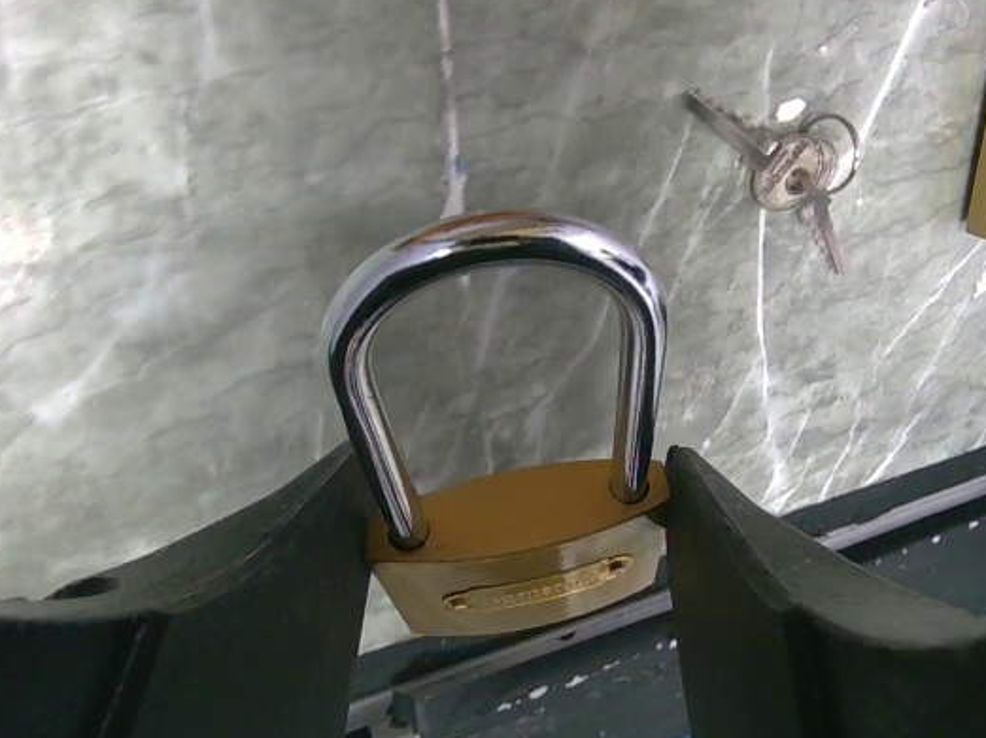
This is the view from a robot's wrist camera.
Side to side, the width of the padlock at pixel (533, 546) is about 4.5 cm.
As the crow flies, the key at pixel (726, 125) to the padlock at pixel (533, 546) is 11.1 cm.
